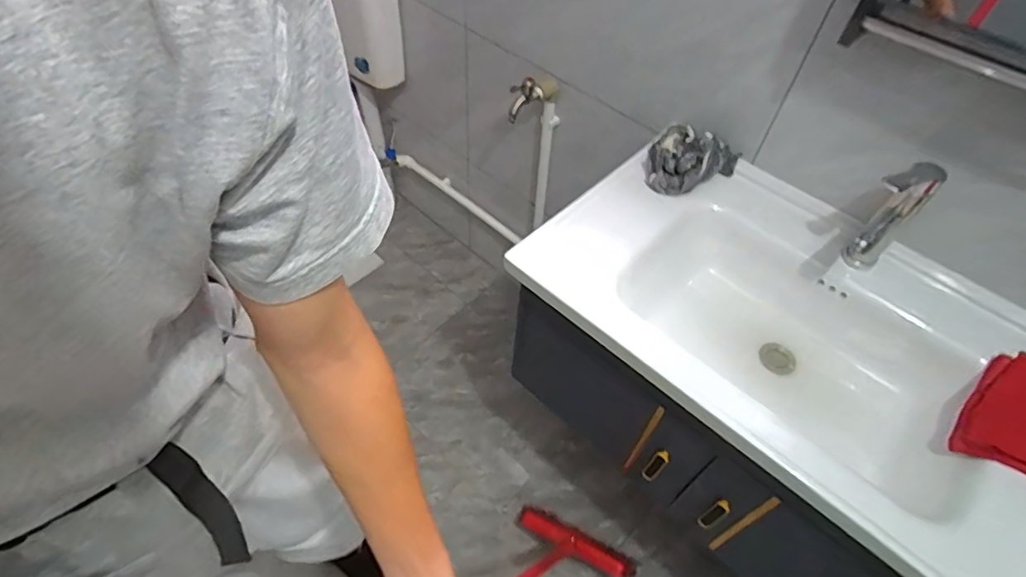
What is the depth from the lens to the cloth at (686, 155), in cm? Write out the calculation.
Edge pixels: (645, 159), (738, 159)
True size across the line of sight ≈ 16.7 cm
Size in the image = 738 - 645 = 93 px
Focal length ≈ 550 px
Distance = focal length × true size / size in the image = 550 × 16.7 / 93 = 98.8 cm
